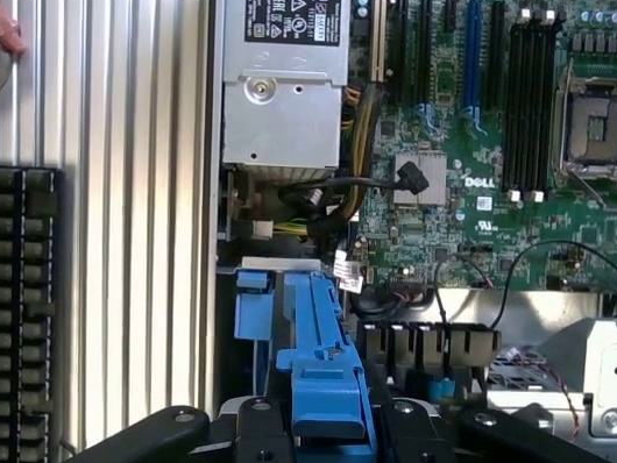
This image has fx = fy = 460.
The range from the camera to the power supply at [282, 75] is 25 cm.
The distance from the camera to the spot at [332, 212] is 33 cm.
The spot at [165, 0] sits 41 cm from the camera.
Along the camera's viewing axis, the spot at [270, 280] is 27 cm out.
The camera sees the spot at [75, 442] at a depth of 41 cm.
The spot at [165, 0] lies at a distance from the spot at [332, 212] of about 25 cm.
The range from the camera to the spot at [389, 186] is 32 cm.
